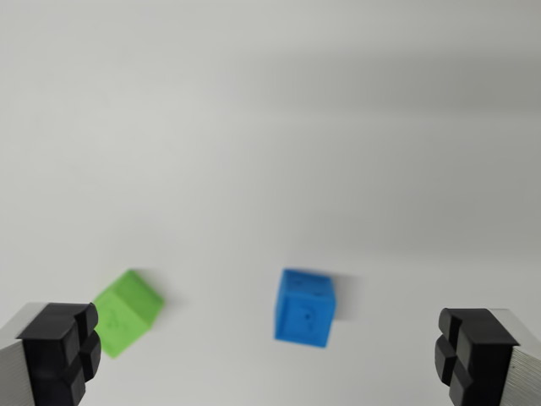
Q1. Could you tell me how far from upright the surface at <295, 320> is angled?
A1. 87°

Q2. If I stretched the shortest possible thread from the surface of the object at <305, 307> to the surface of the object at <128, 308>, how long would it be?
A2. 5 inches

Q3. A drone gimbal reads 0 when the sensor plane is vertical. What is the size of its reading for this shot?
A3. 74°

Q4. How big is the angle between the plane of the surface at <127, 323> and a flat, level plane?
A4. 4°

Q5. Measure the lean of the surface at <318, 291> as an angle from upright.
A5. 0°

